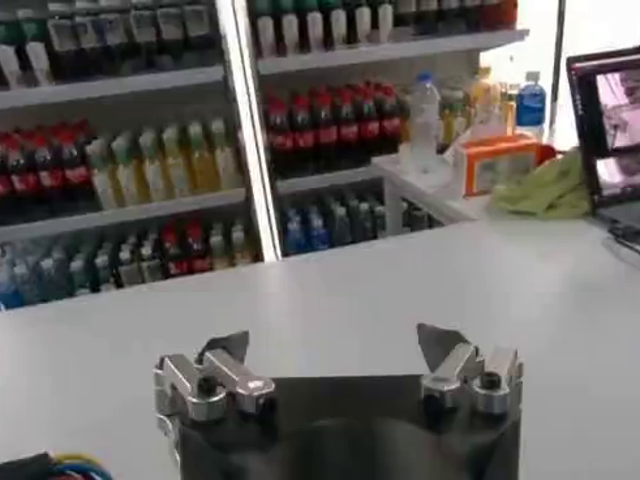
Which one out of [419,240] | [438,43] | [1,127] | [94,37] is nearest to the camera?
[419,240]

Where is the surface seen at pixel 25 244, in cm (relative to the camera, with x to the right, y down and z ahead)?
(-101.0, 1.6, 147.5)

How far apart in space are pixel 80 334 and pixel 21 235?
948 millimetres

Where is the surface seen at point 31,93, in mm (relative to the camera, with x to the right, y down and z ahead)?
(-779, -396, 1168)

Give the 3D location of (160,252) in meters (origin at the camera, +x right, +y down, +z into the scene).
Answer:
(-0.511, 0.040, 1.389)

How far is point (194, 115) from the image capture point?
1.58 meters

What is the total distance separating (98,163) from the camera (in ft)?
4.14

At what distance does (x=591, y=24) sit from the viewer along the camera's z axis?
6.494 feet

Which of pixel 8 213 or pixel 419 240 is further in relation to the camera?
pixel 8 213

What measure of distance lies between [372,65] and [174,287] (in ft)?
4.30

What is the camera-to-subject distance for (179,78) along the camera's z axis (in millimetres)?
1223

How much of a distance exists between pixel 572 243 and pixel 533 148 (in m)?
0.28

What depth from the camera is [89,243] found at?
1482mm

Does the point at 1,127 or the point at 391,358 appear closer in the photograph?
the point at 391,358

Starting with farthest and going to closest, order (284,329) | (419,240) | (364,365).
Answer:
(419,240) > (284,329) > (364,365)

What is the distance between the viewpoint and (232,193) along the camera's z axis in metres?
1.33

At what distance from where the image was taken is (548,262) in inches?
21.63

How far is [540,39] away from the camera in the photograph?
1823 millimetres

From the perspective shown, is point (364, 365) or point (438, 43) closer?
point (364, 365)

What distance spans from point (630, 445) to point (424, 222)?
1.22 m

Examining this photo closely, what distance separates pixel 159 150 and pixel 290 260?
85.1 cm

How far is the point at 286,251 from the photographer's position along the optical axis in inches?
55.21

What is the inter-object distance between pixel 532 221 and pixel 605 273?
18.7 cm
